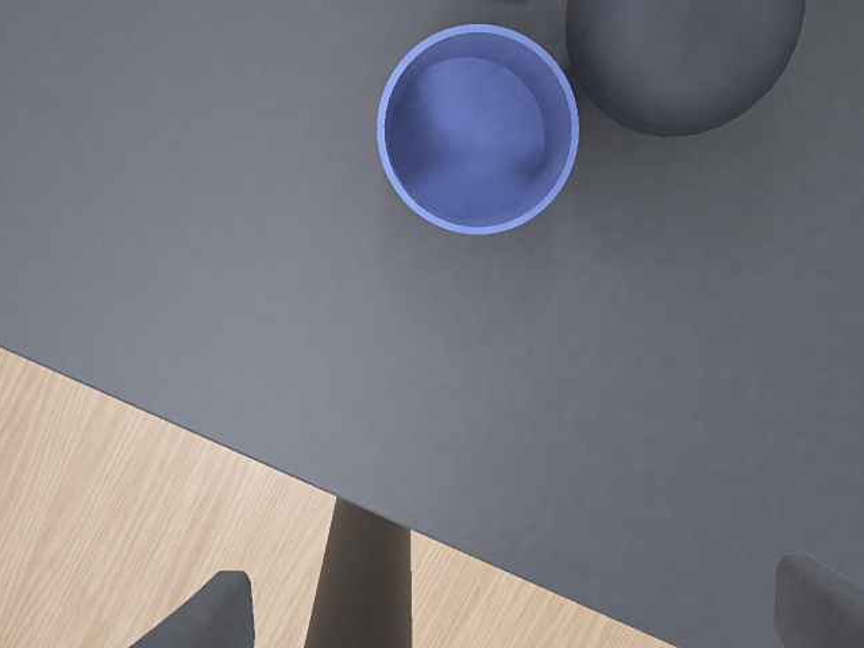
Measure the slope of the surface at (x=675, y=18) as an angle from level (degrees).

23

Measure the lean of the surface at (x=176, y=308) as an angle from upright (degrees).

90

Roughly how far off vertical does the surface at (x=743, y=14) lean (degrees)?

80

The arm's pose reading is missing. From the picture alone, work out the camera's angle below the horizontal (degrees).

78

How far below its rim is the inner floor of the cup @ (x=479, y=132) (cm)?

4

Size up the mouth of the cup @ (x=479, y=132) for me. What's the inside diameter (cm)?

5

